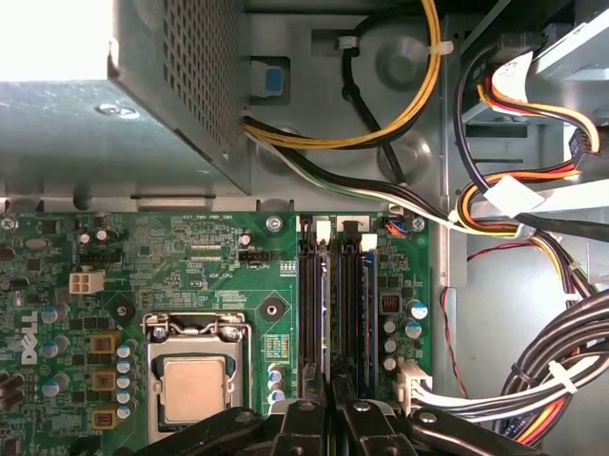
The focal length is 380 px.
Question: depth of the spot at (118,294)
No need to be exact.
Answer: 19 cm

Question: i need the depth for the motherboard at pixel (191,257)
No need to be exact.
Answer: 19 cm

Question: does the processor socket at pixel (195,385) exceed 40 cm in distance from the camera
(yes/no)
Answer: No

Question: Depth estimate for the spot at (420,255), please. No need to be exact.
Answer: 19 cm

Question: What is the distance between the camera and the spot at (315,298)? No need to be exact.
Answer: 17 cm

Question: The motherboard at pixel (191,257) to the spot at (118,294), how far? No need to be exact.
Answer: 4 cm

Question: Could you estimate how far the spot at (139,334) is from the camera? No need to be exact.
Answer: 19 cm

